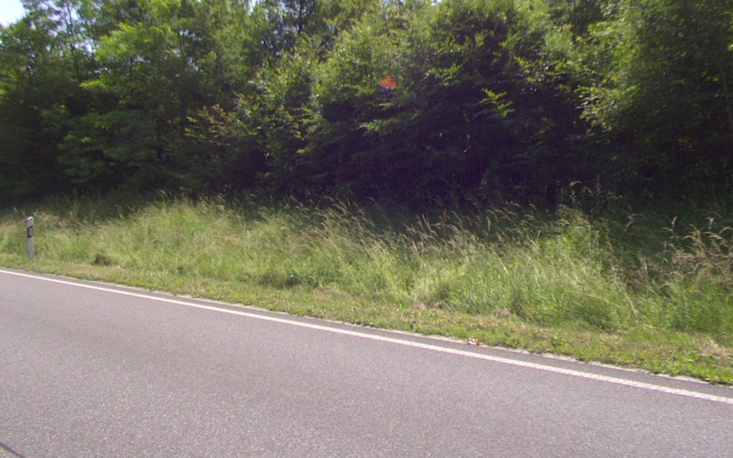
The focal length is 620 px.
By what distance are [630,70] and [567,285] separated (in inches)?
289

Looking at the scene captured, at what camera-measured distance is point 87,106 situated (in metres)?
27.8

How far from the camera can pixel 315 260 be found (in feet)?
40.9

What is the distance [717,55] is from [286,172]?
11120 millimetres

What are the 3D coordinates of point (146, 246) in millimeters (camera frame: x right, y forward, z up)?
(-5834, 16471, -439)

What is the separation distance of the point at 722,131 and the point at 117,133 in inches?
972

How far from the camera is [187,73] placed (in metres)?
22.8

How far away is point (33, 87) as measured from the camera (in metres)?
29.9

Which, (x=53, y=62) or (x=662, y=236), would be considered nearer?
(x=662, y=236)

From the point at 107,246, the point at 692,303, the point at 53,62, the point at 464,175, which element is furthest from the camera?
the point at 53,62

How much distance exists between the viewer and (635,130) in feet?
41.7

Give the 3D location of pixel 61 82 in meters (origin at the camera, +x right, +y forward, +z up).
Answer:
(-13.69, 27.40, 6.38)

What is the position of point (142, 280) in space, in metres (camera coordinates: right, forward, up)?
(-4.26, 11.89, -0.95)

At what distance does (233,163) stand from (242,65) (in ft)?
12.3

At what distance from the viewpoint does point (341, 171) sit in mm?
16608

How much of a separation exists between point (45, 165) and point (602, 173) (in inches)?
1142

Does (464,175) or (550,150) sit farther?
(464,175)

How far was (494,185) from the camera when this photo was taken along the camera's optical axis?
13.7 m

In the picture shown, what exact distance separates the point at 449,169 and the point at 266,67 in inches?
419

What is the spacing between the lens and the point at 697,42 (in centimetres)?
1081

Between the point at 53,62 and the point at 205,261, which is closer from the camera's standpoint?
the point at 205,261

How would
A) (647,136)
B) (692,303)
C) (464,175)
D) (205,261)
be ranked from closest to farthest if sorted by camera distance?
(692,303), (647,136), (205,261), (464,175)

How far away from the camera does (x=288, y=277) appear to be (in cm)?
1092
